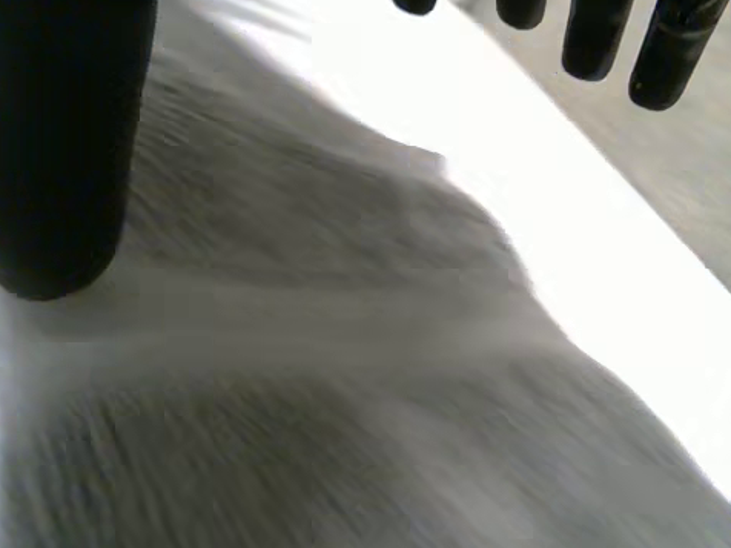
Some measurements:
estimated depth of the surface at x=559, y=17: 74.1 centimeters.
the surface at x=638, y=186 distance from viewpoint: 65.7 centimeters.
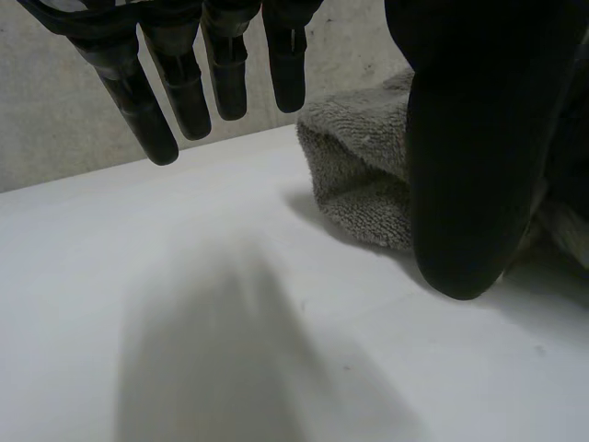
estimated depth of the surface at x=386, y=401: 14.4 centimeters.
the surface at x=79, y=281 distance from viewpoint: 26.7 centimeters.
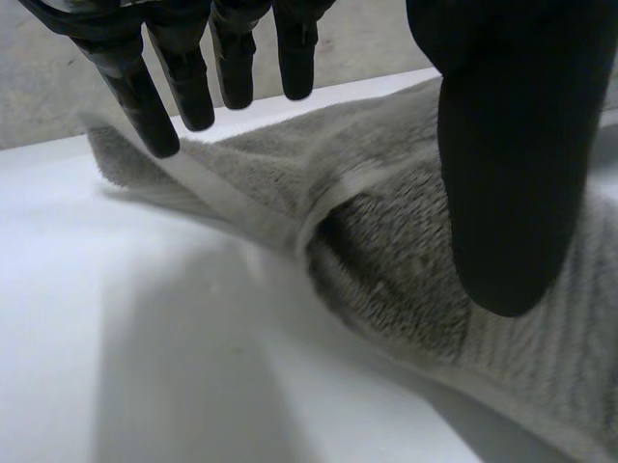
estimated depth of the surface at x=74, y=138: 56.6 centimeters.
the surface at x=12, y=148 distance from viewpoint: 54.8 centimeters.
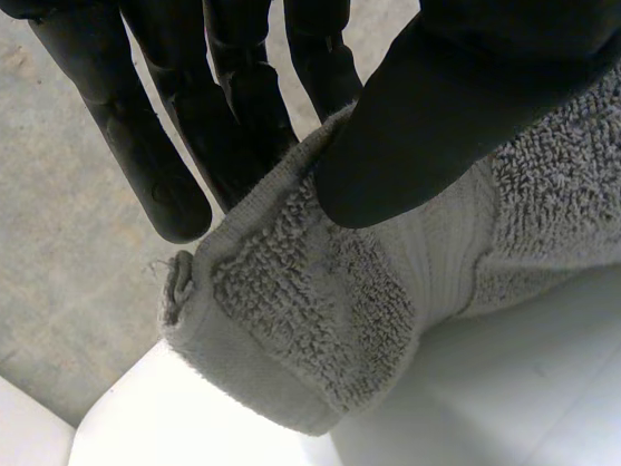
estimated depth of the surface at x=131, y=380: 62.1 centimeters.
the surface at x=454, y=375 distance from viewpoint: 26.8 centimeters.
